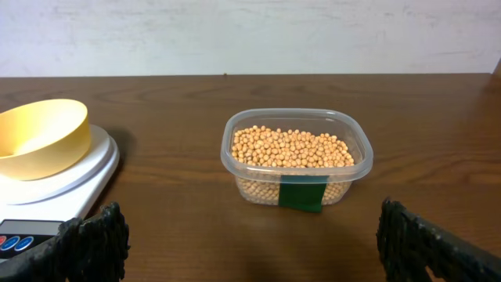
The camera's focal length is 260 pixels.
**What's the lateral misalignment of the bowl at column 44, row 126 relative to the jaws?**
Left 269 mm.

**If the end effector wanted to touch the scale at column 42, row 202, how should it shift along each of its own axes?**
Left 232 mm, down 111 mm and forward 154 mm.

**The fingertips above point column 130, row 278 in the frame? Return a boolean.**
True.

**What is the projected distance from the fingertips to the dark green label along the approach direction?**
Approximately 155 mm.

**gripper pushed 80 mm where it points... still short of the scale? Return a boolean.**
True

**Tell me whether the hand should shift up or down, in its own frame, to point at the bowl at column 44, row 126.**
Down.

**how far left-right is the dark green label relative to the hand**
Right 56 mm.

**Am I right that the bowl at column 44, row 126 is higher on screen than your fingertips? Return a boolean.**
True.

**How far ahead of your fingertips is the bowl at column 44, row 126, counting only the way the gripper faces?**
Approximately 235 mm.

